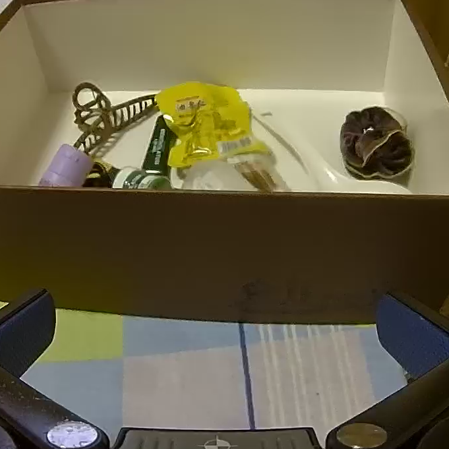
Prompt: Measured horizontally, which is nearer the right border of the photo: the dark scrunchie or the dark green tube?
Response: the dark scrunchie

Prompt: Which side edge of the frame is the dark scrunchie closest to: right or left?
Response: right

